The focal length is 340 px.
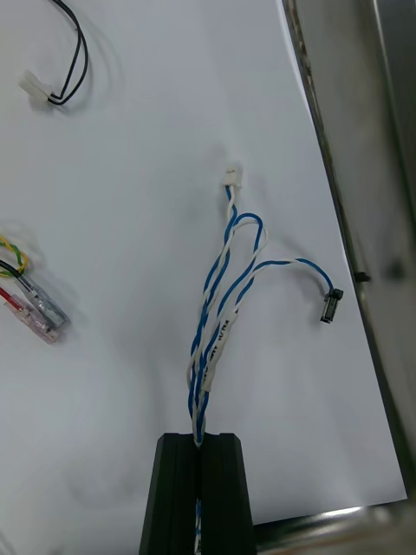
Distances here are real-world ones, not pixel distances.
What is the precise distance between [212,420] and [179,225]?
0.255ft

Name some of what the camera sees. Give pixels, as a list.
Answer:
- twisted cable (227, 285)

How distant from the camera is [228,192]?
4.60 inches

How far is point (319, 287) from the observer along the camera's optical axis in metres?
0.125

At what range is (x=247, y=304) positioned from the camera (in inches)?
4.94

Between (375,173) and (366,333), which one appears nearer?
(375,173)

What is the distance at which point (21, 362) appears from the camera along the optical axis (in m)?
0.129

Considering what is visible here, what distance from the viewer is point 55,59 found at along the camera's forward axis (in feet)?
0.351

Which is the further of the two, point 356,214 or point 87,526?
point 87,526

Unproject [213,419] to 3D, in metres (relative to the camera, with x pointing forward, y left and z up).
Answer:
(0.136, -0.005, -0.056)

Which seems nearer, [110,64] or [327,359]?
[110,64]

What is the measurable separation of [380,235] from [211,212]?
0.055 m

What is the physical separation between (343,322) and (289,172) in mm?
58

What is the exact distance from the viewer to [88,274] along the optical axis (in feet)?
0.401

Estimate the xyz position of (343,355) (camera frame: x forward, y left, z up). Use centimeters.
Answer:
(13.0, -5.5, -3.0)

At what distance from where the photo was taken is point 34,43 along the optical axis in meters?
0.106

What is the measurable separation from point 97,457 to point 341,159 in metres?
0.145

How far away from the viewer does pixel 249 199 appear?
11.8 centimetres
